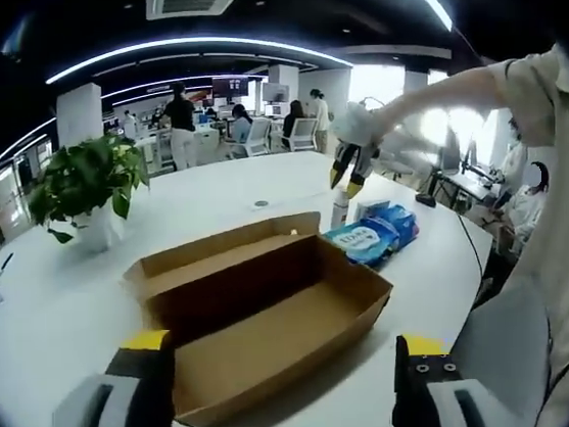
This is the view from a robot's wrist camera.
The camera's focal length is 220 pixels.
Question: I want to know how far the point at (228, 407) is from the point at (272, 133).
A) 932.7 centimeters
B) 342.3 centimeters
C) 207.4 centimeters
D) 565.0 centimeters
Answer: B

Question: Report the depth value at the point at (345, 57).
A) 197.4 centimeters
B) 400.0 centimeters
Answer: B

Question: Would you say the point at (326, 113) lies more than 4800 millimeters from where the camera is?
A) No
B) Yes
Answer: A

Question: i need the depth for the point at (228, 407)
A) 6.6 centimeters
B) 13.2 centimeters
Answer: B

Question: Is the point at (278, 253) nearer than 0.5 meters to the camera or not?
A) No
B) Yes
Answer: B

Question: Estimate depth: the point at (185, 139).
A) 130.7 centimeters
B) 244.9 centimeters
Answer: B

